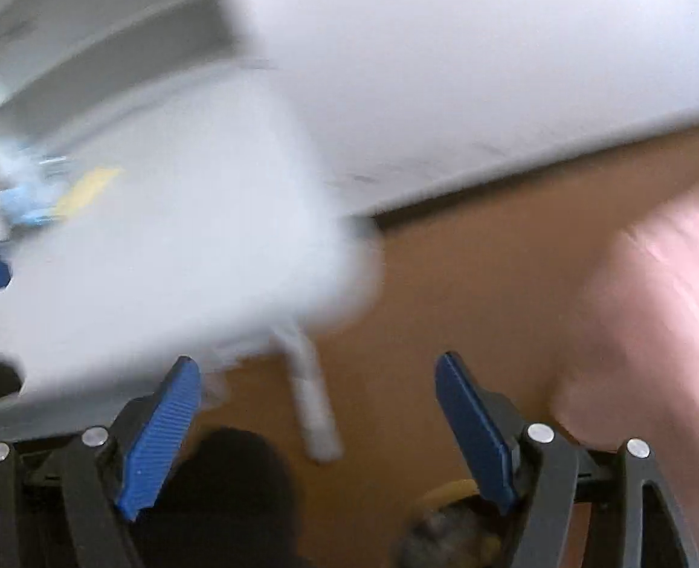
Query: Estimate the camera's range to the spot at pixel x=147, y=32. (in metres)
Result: 0.447 m
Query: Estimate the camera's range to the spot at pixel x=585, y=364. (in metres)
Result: 0.483 m
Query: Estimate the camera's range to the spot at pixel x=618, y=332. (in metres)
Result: 0.402 m
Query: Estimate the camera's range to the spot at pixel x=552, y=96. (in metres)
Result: 0.835 m
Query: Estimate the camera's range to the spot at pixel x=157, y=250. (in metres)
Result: 0.222 m
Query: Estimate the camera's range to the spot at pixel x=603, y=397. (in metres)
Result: 0.422 m
